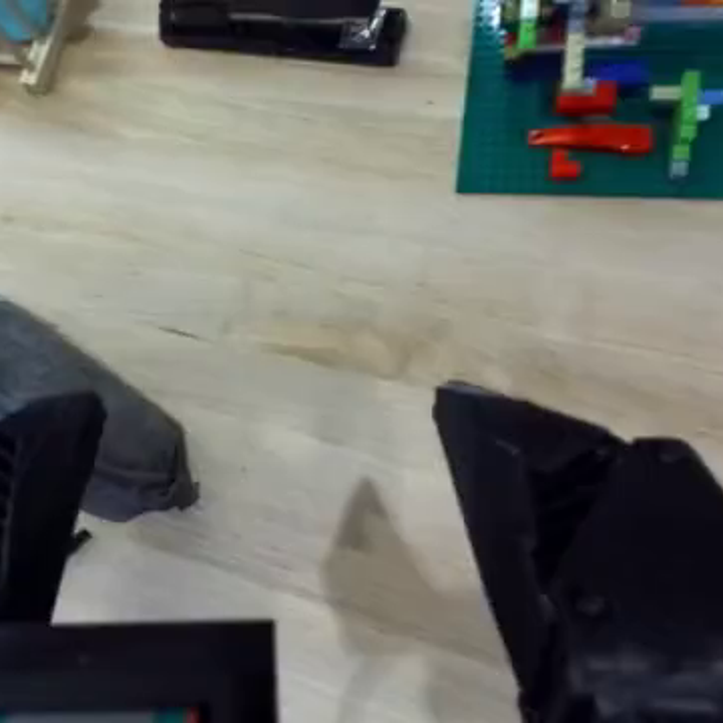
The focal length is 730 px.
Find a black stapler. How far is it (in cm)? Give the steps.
Location: (338, 31)
Edges: (161, 33), (404, 33)
Span in the image = 404 - 161 = 243 px
Physical span ≈ 18.1 cm
Distance from the camera = focal length × physical span / span in the image = 730 × 18.1 / 243 = 54.4 cm
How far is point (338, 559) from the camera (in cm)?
42.4
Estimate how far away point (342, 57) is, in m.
0.514
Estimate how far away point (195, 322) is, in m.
0.491
